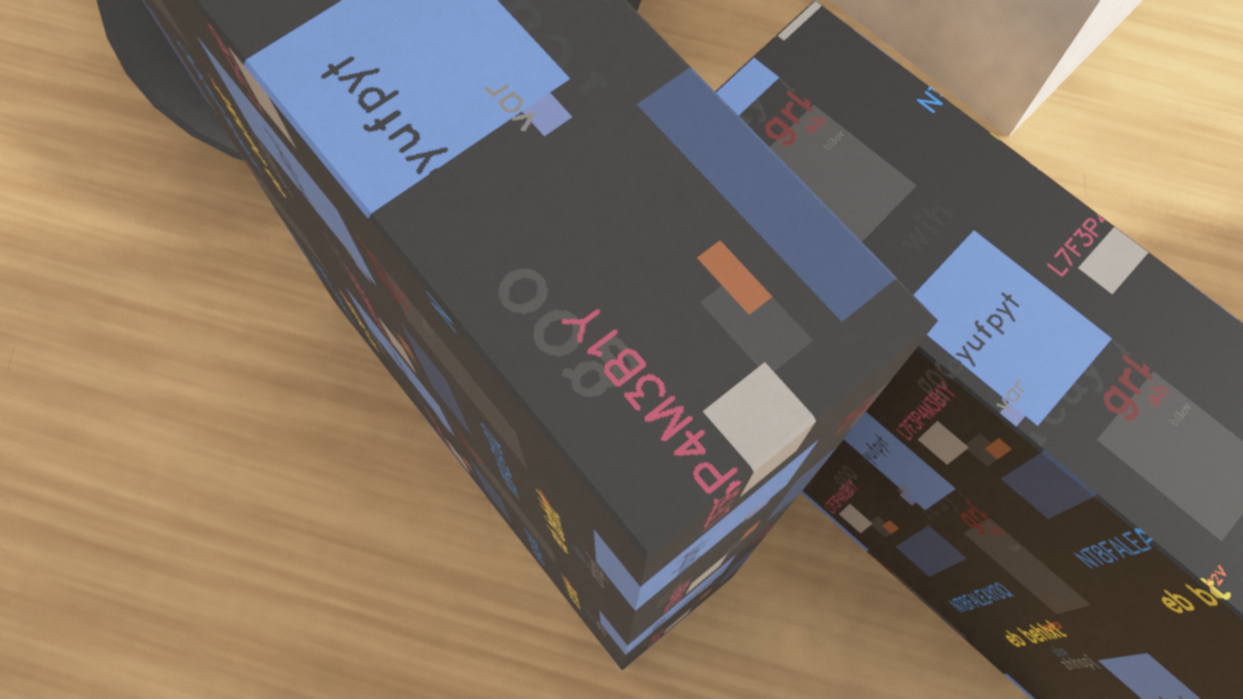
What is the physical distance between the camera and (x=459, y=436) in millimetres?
316

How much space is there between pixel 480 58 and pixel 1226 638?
0.221m

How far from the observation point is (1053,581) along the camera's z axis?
12.02 inches

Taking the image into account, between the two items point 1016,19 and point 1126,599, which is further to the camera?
point 1016,19

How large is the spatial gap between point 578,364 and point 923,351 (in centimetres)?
13.9

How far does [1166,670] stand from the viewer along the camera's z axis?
29.3 cm

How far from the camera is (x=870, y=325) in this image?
153 millimetres

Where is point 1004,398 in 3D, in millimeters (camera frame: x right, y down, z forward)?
(94, 12, 260)

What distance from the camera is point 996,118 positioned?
478 millimetres

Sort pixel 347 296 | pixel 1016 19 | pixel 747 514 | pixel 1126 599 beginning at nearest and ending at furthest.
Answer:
pixel 747 514, pixel 1126 599, pixel 347 296, pixel 1016 19

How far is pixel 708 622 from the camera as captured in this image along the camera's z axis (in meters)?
0.407

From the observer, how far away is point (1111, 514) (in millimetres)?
253

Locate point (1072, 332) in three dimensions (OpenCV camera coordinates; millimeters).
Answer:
(113, -4, 266)

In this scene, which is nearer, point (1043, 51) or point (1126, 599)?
point (1126, 599)

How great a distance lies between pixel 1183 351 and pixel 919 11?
251mm

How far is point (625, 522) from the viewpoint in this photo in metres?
0.143

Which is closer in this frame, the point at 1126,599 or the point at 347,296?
the point at 1126,599

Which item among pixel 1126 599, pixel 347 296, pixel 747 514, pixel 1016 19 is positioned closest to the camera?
pixel 747 514

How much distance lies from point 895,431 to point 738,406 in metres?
0.175

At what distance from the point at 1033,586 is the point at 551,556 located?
14.5 cm

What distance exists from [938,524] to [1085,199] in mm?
208

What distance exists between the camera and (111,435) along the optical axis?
42.9 centimetres

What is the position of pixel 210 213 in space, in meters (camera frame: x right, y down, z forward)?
(-0.179, -0.060, 0.464)
